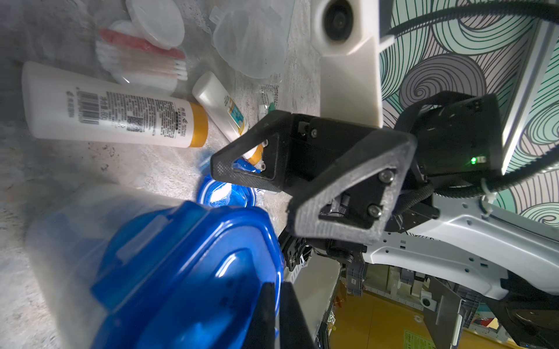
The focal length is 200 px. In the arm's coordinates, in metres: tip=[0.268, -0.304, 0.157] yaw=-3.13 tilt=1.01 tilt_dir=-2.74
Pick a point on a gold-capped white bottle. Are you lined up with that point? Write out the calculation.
Gold-capped white bottle: at (111, 113)
Going straight down, the gripper lands at: (138, 224)
Error right in the image: about -0.019 m
Error up in the image: about 0.086 m
Image right, in the arm's axes = (cos(yaw), sin(yaw)) = (cos(-3.13), sin(-3.13)) = (-1.000, -0.012)
Image up, in the arm's axes = (-sin(yaw), cos(yaw)) = (0.012, -1.000)
Move = error right * image right + error up * image up = -0.019 * (-1.000, -0.012) + 0.086 * (0.012, -1.000) = (0.020, -0.086) m
Goal = tip + move = (0.268, -0.304) + (0.020, -0.086) = (0.288, -0.390) m
Length of the move = sqrt(0.020^2 + (-0.086)^2) = 0.088 m
Lined up (within 0.02 m)? 0.088 >= 0.02, so no
